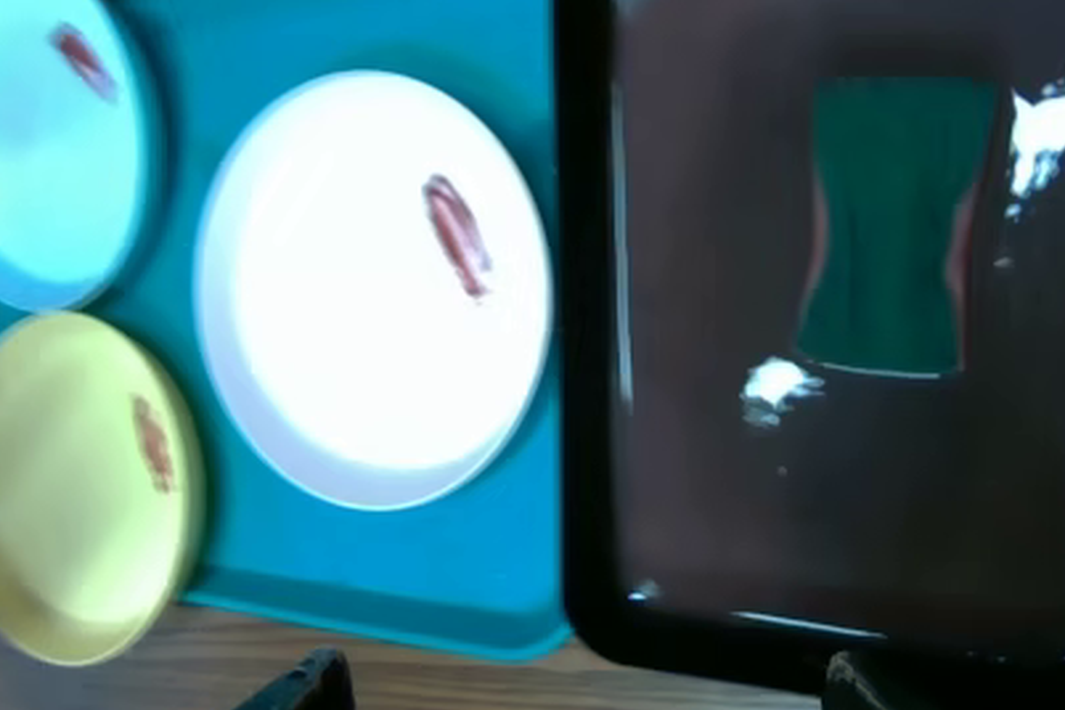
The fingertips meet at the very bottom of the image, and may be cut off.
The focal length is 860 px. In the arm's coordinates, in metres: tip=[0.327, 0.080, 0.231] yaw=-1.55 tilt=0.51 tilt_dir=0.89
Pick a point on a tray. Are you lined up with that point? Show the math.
Tray: pixel (417, 1)
Going straight down, the gripper lands at: (842, 416)
Error right in the image ≈ -0.182 m
Error up in the image ≈ 0.167 m
Image right, in the arm's axes = (cos(yaw), sin(yaw)) = (cos(-1.55), sin(-1.55)) = (0.021, -1.000)
Image up, in the arm's axes = (-sin(yaw), cos(yaw)) = (1.000, 0.021)
Move = error right × image right + error up × image up = -0.182 × (0.021, -1.000) + 0.167 × (1.000, 0.021) = (0.163, 0.186) m
Target = tip + move = (0.327, 0.080) + (0.163, 0.186) = (0.490, 0.266) m
Distance to move = √(0.163² + 0.186²) = 0.247 m
Lined up (within 0.02 m)? 0.247 ≥ 0.02, so no
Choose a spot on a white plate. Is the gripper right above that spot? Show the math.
White plate: pixel (374, 332)
Going straight down, the gripper lands at: (842, 416)
Error right in the image ≈ -0.203 m
Error up in the image ≈ 0.024 m
Image right, in the arm's axes = (cos(yaw), sin(yaw)) = (cos(-1.55), sin(-1.55)) = (0.021, -1.000)
Image up, in the arm's axes = (-sin(yaw), cos(yaw)) = (1.000, 0.021)
Move = error right × image right + error up × image up = -0.203 × (0.021, -1.000) + 0.024 × (1.000, 0.021) = (0.020, 0.204) m
Target = tip + move = (0.327, 0.080) + (0.020, 0.204) = (0.347, 0.284) m
Distance to move = √(0.020² + 0.204²) = 0.205 m
Lined up (within 0.02 m)? 0.205 ≥ 0.02, so no
